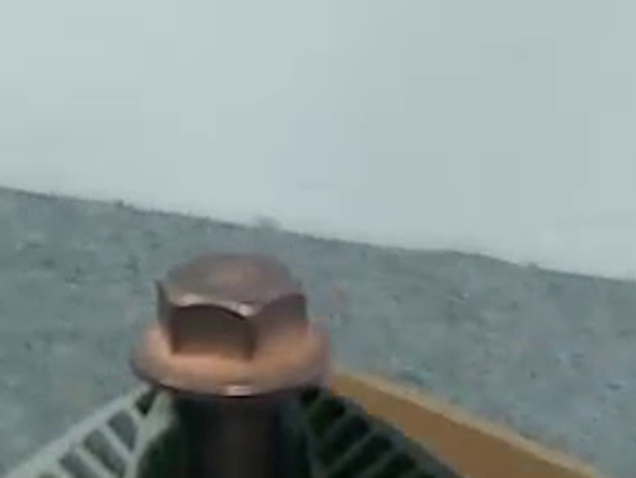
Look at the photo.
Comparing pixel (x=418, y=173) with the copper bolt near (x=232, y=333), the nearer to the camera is the copper bolt near (x=232, y=333).
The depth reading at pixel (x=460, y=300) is 54 centimeters.
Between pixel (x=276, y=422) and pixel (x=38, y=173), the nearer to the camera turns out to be pixel (x=276, y=422).
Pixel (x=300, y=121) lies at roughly 54 centimeters from the camera.
